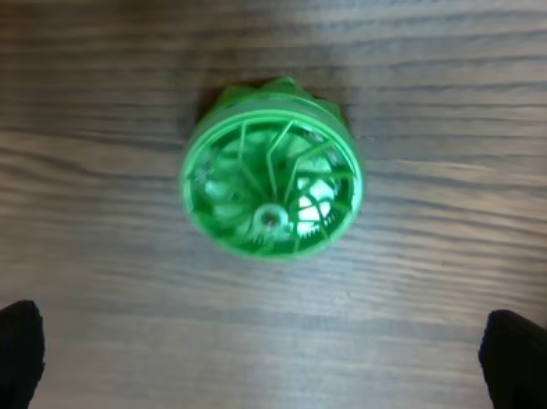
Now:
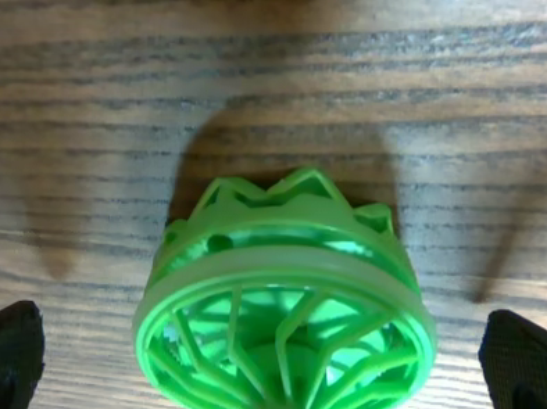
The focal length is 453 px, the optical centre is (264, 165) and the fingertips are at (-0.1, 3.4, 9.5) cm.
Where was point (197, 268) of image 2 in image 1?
[220, 116]
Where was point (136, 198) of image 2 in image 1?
[176, 104]
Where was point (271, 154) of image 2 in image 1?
[262, 68]
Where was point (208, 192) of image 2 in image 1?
[222, 95]
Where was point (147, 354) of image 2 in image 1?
[190, 183]
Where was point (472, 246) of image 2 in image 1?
[394, 134]
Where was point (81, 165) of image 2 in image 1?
[142, 80]
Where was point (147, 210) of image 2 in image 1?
[183, 112]
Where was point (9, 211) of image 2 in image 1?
[92, 116]
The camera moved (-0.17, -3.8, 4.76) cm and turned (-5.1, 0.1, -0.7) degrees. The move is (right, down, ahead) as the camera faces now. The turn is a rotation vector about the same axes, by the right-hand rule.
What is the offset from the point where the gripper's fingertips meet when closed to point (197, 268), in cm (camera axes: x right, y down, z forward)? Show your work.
In image 1: (220, 116)
Lens distortion: small
Without the rotation = (220, 116) rotated by (5.1, -0.1, 0.7) degrees = (219, 74)
Shift in y = 74 - 268 = -194 px
Pixels from centre = 74 - 165 = -91 px
Depth = (focal length · move down - pixels from centre · move ahead) / shift = (453 · (-3.8) - (-91) · 4.76) / (-194) = (-1721.4 - (-433.16)) / (-194) = -1288.24 / (-194) = 6.6 cm
Right of the camera = (x - centre x) · depth / focal length = (197 - 264) · 6.6 / 453 = -1.0 cm
Down from the camera = (y - centre y) · depth / focal length = (268 - 165) · 6.6 / 453 = 1.5 cm
Offset = (right, down, depth) - fingertips = (-1.0, 1.5, 6.6) - (-0.1, 3.4, 9.5) = (-0.9, -1.9, -2.9) cm
Between the fingers? no
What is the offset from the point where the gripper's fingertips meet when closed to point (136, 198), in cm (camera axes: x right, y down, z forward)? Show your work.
In image 1: (176, 104)
Lens distortion: small
Without the rotation = (176, 104) rotated by (5.1, -0.1, 0.7) degrees = (175, 61)
Shift in y = 61 - 198 = -137 px
Pixels from centre = 61 - 165 = -104 px
Depth = (focal length · move down - pixels from centre · move ahead) / shift = (453 · (-3.8) - (-104) · 4.76) / (-137) = (-1721.4 - (-495.04)) / (-137) = -1226.36 / (-137) = 9.0 cm
Right of the camera = (x - centre x) · depth / focal length = (136 - 264) · 9.0 / 453 = -2.5 cm
Down from the camera = (y - centre y) · depth / focal length = (198 - 165) · 9.0 / 453 = 0.7 cm
Offset = (right, down, depth) - fingertips = (-2.5, 0.7, 9.0) - (-0.1, 3.4, 9.5) = (-2.4, -2.7, -0.5) cm
Between the fingers? no
